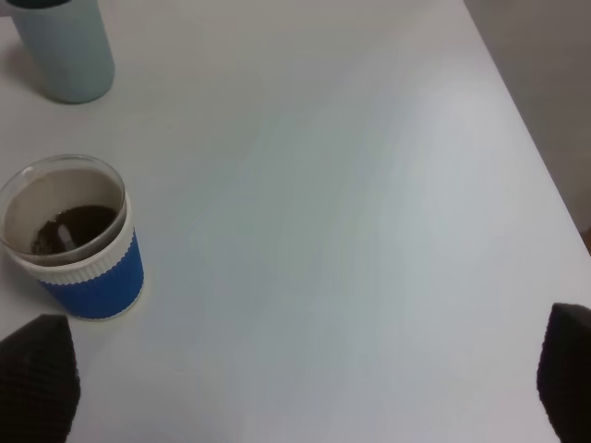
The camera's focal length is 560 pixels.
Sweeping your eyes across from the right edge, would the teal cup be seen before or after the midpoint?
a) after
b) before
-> a
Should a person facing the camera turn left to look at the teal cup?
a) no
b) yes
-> a
